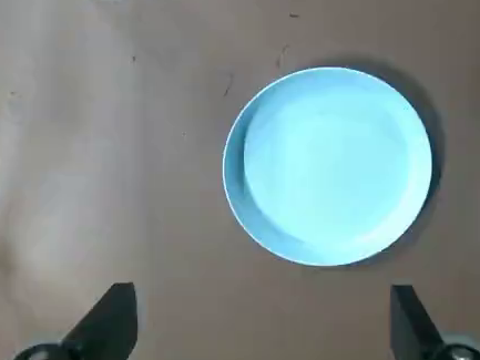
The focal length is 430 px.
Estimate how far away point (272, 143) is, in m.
0.393
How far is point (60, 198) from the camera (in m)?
0.408
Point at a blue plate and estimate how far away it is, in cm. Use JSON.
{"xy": [326, 172], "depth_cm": 39.9}
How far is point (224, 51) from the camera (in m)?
0.374
